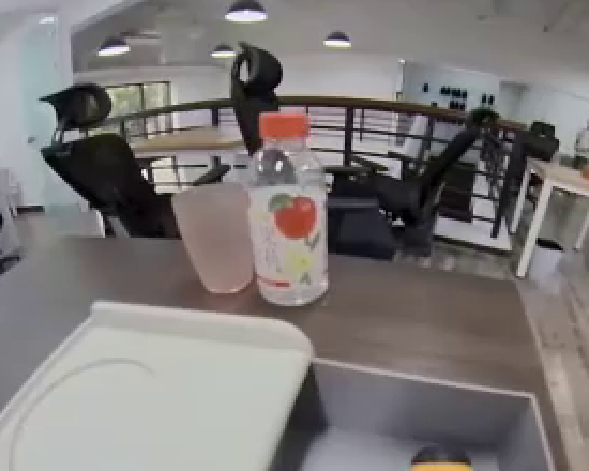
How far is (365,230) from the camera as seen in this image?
4.221 feet

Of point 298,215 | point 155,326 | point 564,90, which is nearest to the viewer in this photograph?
point 155,326

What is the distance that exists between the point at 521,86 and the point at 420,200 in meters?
3.701

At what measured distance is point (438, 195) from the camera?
1.924 meters

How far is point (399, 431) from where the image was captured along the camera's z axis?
0.155 meters

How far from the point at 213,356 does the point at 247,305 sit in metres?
0.176

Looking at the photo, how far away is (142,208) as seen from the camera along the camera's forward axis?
1457mm

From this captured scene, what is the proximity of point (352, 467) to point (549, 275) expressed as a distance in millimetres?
2355

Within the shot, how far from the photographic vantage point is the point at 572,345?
3.804 feet

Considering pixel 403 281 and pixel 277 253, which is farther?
pixel 403 281

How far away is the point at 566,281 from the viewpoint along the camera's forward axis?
5.832 feet

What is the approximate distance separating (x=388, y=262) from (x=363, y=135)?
2415mm

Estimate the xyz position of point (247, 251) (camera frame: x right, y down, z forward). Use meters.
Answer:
(-0.049, 0.016, 0.359)

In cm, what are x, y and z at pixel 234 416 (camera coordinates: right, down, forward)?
(-2.9, 6.9, 12.2)

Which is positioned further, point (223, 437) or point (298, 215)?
point (298, 215)

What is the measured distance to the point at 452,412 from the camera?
0.450 ft

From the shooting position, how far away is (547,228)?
2.765 meters

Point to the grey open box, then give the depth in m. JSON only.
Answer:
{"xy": [378, 433], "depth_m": 0.162}
